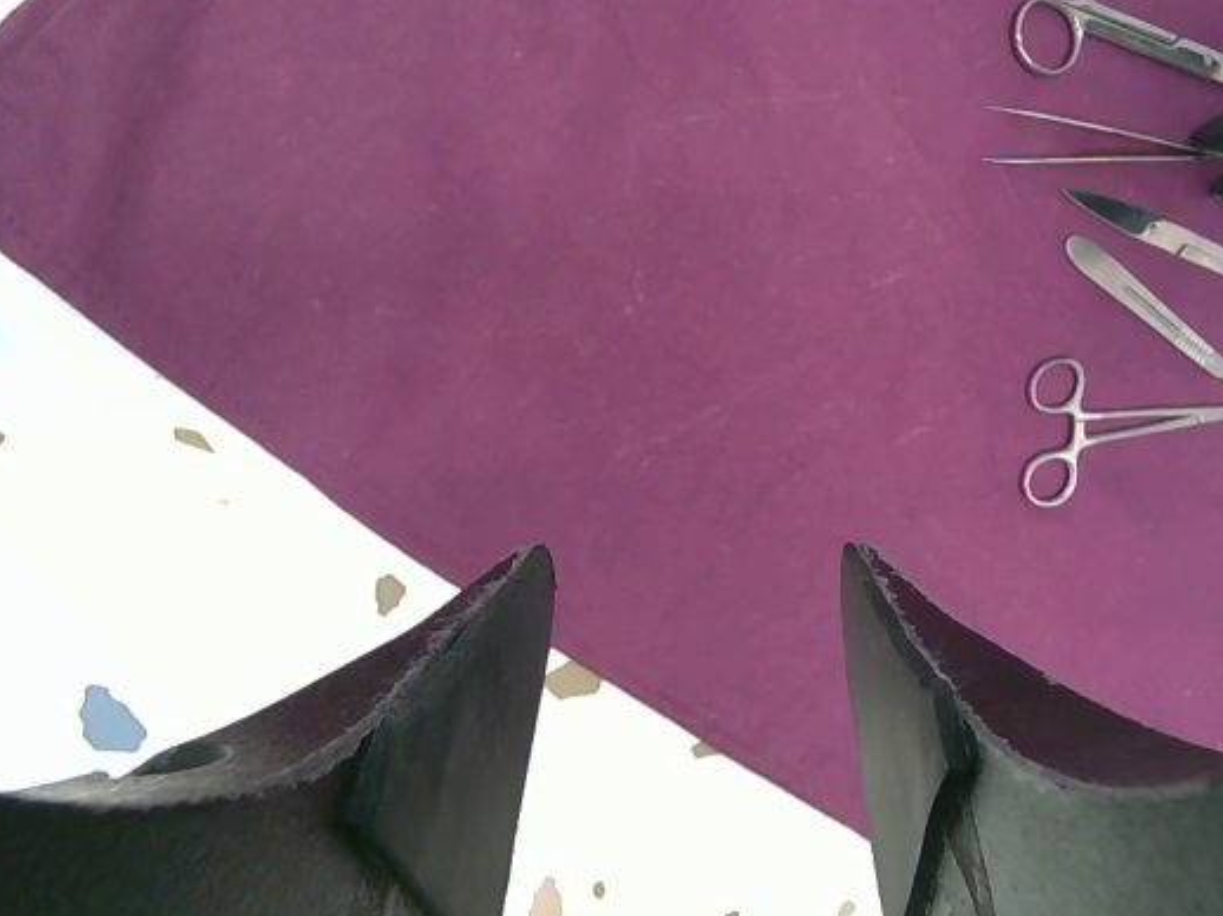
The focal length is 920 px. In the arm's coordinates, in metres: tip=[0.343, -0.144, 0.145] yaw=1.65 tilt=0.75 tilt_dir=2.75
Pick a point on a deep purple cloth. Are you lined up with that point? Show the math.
Deep purple cloth: at (537, 173)
Spot straight below the gripper: (539, 411)
Offset right in the image ≈ 0.001 m
Offset up in the image ≈ 0.066 m
Image right, in the arm's axes = (cos(yaw), sin(yaw)) = (cos(1.65), sin(1.65)) = (-0.079, 0.997)
Image up, in the arm's axes = (-sin(yaw), cos(yaw)) = (-0.997, -0.079)
Move = offset right * image right + offset up * image up = 0.001 * (-0.079, 0.997) + 0.066 * (-0.997, -0.079) = (-0.066, -0.004) m
Goal = tip + move = (0.343, -0.144) + (-0.066, -0.004) = (0.277, -0.148) m
Length of the move = sqrt((-0.066)^2 + (-0.004)^2) = 0.066 m
Lined up (within 0.02 m)? 0.066 >= 0.02, so no
